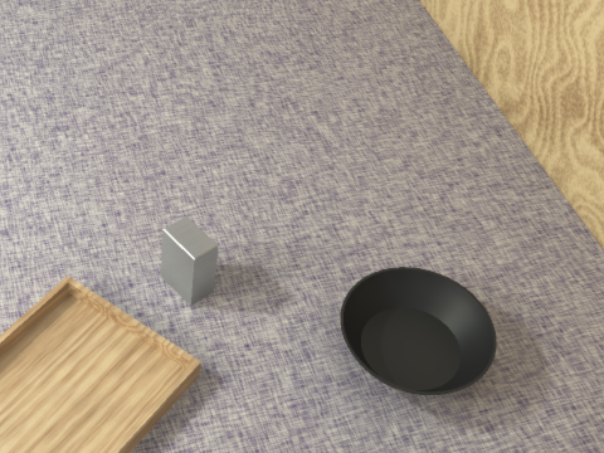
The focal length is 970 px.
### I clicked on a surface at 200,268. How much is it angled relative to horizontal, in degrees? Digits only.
90

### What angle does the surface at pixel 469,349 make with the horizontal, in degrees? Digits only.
52

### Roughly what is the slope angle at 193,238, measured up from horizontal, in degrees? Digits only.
0

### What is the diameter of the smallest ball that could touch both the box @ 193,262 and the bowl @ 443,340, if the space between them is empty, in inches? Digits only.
4

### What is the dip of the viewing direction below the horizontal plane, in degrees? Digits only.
47

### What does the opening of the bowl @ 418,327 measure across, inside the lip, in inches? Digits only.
5

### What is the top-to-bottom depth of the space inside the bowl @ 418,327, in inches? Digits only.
1

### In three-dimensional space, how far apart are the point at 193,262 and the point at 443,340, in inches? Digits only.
8

